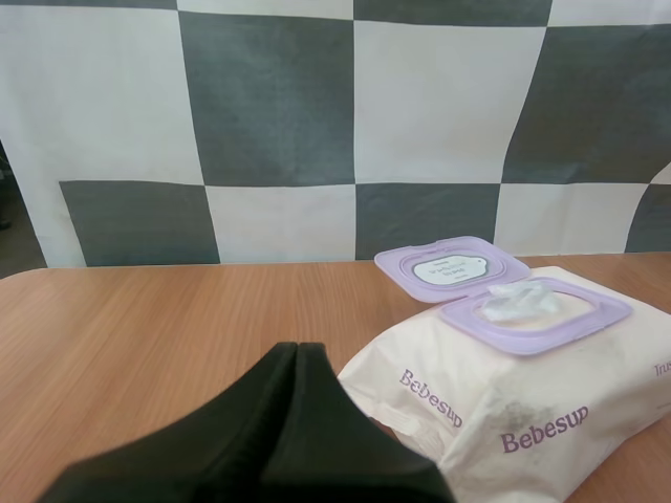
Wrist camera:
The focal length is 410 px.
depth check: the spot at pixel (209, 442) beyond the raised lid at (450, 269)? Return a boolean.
false
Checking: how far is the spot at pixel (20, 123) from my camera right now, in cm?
about 39.2 cm
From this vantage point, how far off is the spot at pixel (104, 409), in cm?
about 28.1 cm
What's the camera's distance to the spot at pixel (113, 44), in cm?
about 35.3 cm
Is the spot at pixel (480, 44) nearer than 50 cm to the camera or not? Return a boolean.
true
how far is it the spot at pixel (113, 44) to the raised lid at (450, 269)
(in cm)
about 34.5 cm
